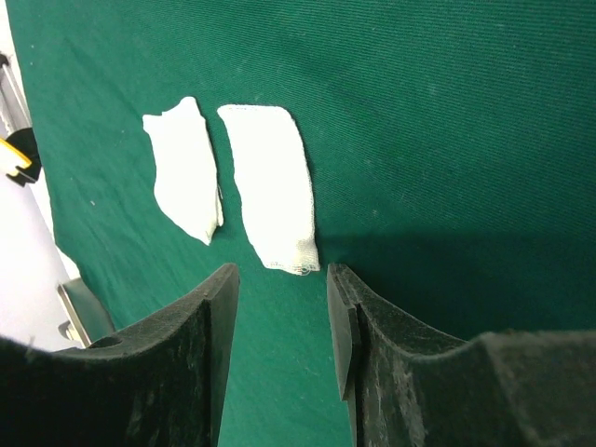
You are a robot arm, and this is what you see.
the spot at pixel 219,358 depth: 11 centimetres
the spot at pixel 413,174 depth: 11 centimetres
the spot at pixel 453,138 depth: 9 centimetres
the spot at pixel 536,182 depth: 8 centimetres
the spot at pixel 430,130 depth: 10 centimetres
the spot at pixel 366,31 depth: 10 centimetres
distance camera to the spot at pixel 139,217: 30 centimetres
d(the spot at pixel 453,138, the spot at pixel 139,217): 27 centimetres
